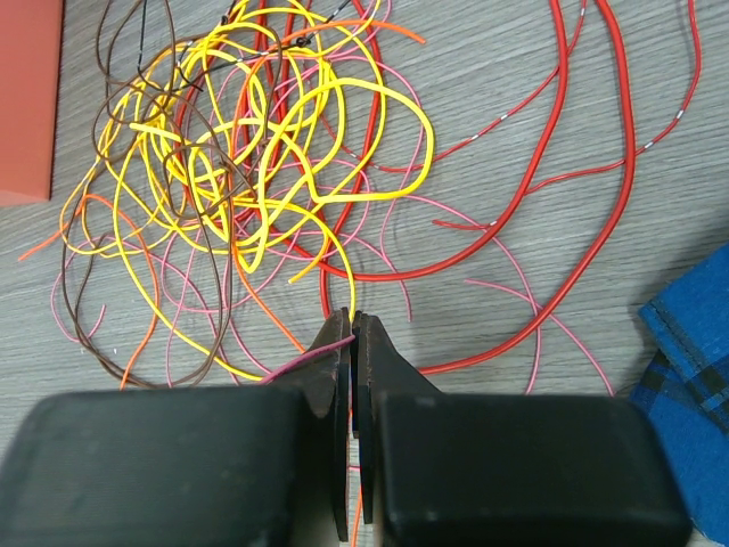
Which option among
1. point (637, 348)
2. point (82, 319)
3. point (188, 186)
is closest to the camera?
point (637, 348)

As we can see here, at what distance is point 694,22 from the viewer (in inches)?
6.60

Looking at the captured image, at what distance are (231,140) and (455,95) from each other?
4.55 inches

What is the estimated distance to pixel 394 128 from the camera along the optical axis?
21.7cm

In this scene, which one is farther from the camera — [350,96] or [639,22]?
[350,96]

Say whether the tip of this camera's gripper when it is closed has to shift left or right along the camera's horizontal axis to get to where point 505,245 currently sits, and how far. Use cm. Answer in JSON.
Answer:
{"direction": "right", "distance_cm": 6.2}

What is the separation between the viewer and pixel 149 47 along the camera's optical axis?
30.0 cm

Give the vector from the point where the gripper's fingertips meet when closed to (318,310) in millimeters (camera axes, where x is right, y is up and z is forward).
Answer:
(-22, -1, 78)

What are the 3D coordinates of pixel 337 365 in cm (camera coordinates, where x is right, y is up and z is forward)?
(-0.6, -2.0, 9.7)

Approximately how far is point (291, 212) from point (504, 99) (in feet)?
0.386

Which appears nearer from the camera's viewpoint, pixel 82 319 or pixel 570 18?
pixel 570 18

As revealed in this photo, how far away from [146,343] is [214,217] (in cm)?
9.7

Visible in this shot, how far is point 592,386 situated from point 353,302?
106 mm

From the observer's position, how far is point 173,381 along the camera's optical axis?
0.266 m

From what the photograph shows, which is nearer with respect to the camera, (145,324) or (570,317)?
(570,317)

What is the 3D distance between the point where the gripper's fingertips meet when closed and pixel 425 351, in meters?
0.064

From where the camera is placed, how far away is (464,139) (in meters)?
0.203

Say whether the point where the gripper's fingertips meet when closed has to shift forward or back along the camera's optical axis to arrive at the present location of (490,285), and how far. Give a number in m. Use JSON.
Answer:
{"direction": "forward", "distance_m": 0.044}

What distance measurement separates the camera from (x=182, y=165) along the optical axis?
0.863 feet

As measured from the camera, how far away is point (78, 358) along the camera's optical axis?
0.306 meters

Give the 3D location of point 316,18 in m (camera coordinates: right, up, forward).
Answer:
(-0.027, 0.139, 0.242)

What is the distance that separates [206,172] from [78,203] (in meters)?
0.123

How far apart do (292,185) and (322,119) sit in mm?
38

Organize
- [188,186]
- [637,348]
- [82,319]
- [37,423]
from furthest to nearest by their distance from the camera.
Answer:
[82,319] > [188,186] > [637,348] > [37,423]

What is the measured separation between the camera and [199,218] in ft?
0.775

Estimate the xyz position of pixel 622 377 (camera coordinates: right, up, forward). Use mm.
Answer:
(98, -40, 169)

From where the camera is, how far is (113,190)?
304mm
